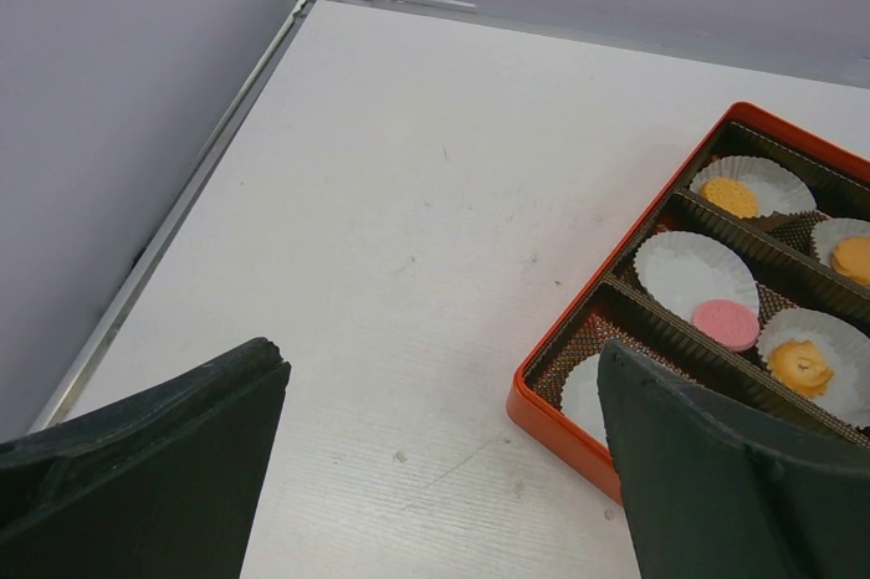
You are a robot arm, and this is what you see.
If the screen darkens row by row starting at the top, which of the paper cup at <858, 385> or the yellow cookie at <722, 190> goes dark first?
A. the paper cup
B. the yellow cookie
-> B
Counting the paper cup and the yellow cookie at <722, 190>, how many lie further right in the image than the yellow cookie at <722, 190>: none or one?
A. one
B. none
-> A
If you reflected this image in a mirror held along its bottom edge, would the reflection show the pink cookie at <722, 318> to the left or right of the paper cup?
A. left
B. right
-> A
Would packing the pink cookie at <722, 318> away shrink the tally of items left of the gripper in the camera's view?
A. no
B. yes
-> A
